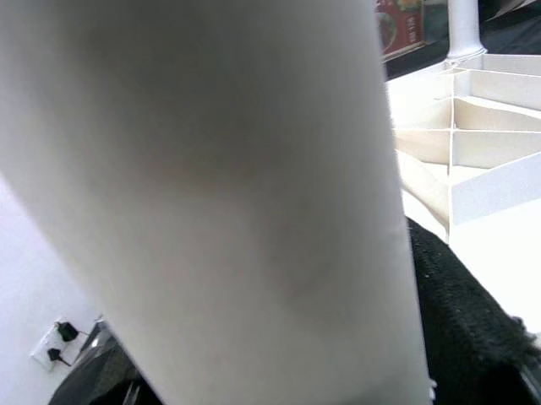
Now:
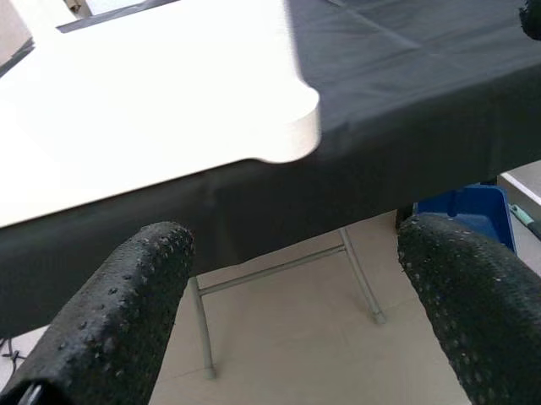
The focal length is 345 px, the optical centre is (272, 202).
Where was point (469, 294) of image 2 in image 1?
on the gripper
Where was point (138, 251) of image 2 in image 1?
on the gripper
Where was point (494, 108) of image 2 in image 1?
out of view
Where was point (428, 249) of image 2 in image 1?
on the gripper
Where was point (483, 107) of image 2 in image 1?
out of view
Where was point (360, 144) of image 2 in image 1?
out of view
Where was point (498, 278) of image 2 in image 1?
on the gripper
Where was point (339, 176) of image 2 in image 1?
out of view
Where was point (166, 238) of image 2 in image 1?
on the gripper
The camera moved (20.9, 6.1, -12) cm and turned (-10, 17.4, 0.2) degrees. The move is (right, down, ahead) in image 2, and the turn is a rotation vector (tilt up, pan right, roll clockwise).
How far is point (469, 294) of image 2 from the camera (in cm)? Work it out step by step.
In image 1: it moves with the camera, so can't triangulate
Depth ≈ 7.1 cm
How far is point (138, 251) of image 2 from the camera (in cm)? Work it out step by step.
In image 1: it moves with the camera, so can't triangulate
Depth ≈ 7.8 cm
